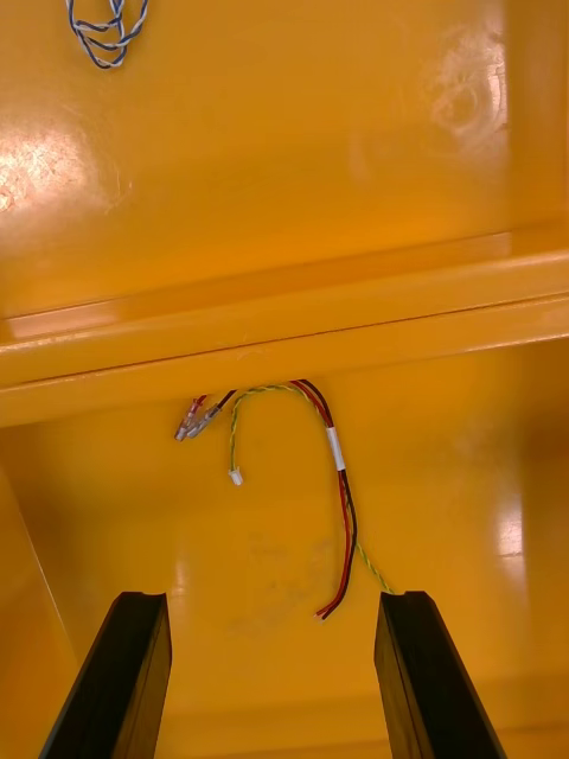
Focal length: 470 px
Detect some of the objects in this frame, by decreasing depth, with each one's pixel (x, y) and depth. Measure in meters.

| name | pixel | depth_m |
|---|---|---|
| red and black cable | [313, 393] | 0.233 |
| yellow plastic bin | [365, 201] | 0.208 |
| blue and white wire | [80, 27] | 0.187 |

